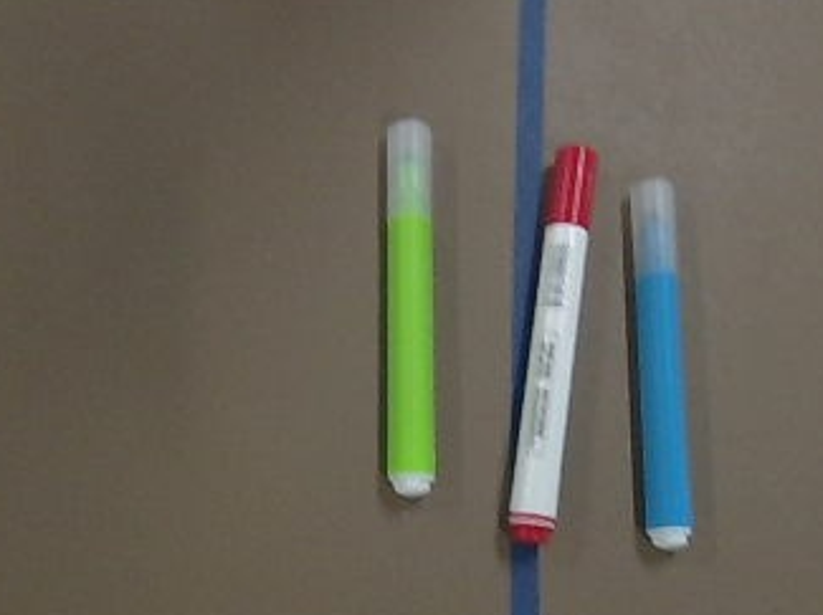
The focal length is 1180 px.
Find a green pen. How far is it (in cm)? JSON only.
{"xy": [411, 279], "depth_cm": 40.4}
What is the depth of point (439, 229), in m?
0.419
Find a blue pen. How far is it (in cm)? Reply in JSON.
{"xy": [664, 418], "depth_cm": 40.7}
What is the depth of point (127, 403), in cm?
39.3
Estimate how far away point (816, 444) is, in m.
0.424
